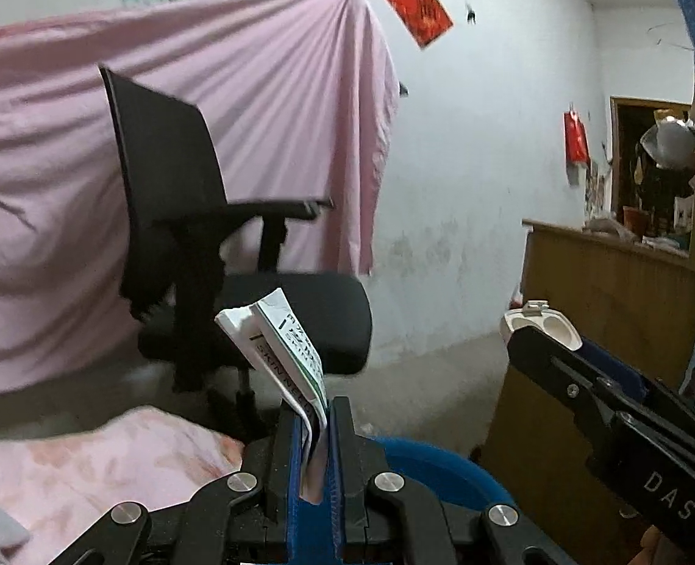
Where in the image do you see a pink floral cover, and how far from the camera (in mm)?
(76,487), 202 mm

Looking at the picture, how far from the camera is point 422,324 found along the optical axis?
1.659 meters

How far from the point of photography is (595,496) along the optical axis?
552 mm

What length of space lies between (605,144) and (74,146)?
383.3 cm

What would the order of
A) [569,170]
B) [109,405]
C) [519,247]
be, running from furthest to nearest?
[569,170]
[519,247]
[109,405]

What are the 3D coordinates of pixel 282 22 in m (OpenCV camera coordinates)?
(-0.179, -0.833, 0.968)

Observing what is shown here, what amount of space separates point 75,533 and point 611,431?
0.310 meters

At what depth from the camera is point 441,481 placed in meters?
0.382

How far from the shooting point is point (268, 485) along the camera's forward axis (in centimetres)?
7.2

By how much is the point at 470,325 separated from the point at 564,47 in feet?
7.443

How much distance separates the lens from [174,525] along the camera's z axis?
0.058 meters

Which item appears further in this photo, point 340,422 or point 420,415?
point 420,415

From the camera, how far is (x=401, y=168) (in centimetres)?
139.4

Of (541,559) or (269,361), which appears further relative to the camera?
(269,361)

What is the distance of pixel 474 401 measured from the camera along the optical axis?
1379mm

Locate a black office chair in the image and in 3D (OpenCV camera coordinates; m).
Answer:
[217, 267], at (-0.176, -0.022, 0.489)

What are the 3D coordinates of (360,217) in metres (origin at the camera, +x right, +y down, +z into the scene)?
(0.042, -0.201, 1.158)

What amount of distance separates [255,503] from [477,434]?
129.0 centimetres

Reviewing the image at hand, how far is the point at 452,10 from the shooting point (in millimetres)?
1390
